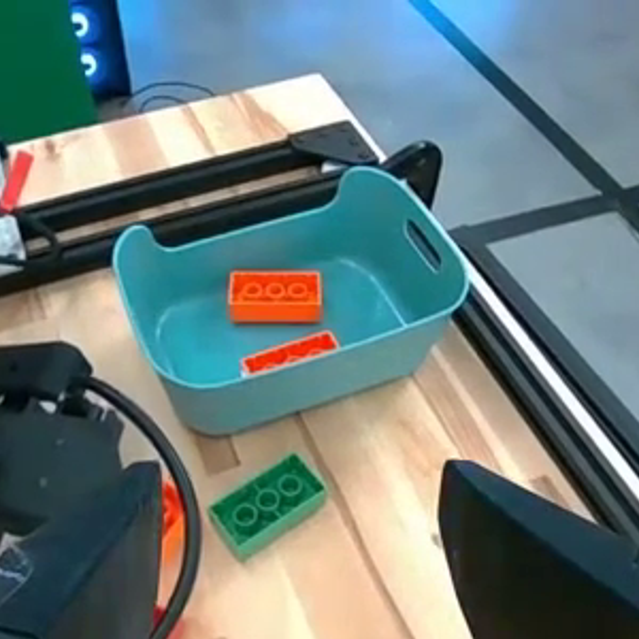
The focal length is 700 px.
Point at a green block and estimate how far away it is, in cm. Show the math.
Pixel: (271, 505)
Edge pixels: (221, 536), (317, 472)
Apparent size = sqrt((317 - 221)^2 + (536 - 472)^2) = 115 px
True size ≈ 6.7 cm
Depth = focal length * true size / apparent size = 700 * 6.7 / 115 = 40.8 cm
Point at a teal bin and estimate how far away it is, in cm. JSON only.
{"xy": [182, 295], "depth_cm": 50.8}
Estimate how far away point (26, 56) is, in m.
1.515
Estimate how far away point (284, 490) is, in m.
0.415
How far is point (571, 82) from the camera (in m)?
2.167
